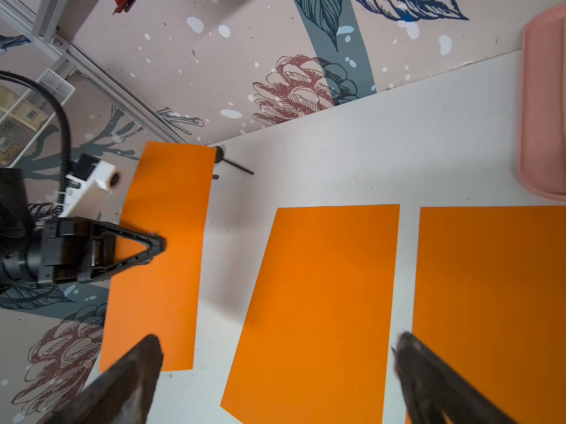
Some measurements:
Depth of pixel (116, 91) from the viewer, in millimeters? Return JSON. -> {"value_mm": 648}
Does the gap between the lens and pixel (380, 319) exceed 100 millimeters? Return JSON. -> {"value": true}
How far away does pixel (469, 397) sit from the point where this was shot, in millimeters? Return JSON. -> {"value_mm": 65}
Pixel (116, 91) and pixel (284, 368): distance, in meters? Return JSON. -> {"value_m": 0.765}
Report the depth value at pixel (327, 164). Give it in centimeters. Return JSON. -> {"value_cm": 43.3}
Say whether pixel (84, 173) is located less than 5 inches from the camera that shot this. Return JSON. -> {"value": false}
